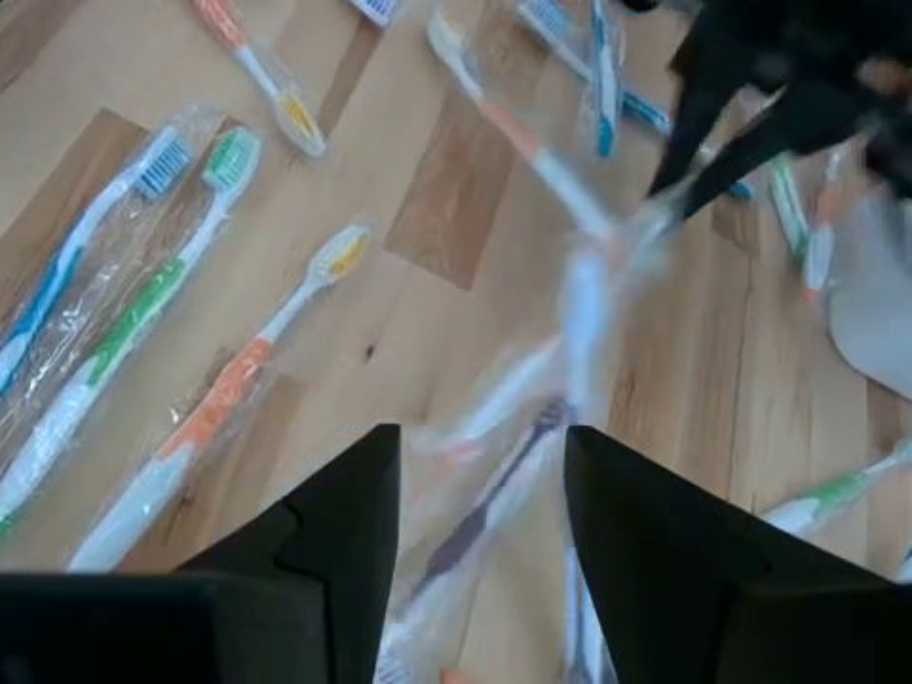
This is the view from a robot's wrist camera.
From the camera's view, the hand is located, with respect to the green-and-white toothbrush @ <228, 171>, on the right.
To line up with the gripper, the blue-and-white plastic toothbrush @ <156, 170> must be moved to the right in this image.
Gripper direction (vertical, image) to get away from the green-and-white toothbrush @ <228, 171>: down.
